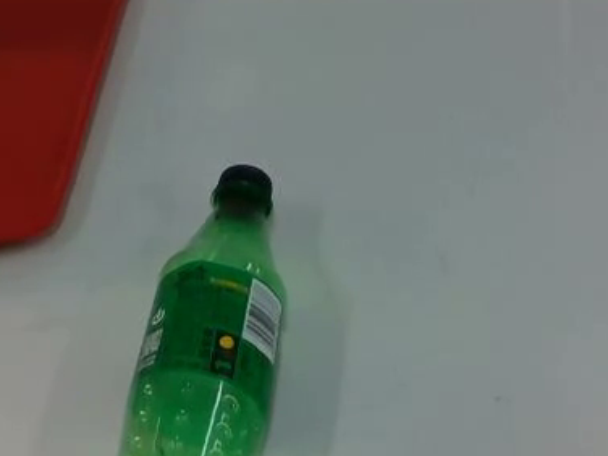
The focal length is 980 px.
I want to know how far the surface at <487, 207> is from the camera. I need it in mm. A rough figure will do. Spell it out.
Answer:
five hundred forty-three millimetres
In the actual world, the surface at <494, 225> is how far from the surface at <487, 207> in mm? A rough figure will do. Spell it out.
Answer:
fourteen millimetres
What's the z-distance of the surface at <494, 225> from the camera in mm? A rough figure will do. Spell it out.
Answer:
five hundred thirty-four millimetres
